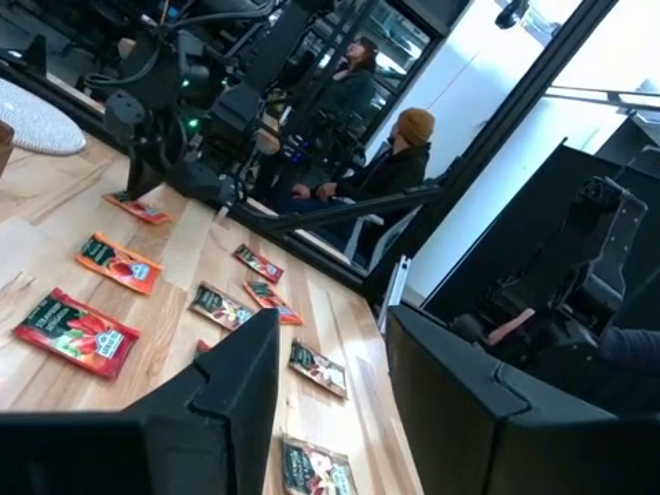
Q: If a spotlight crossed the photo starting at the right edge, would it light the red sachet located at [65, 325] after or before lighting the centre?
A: after
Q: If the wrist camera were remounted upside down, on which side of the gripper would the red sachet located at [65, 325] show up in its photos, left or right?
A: right
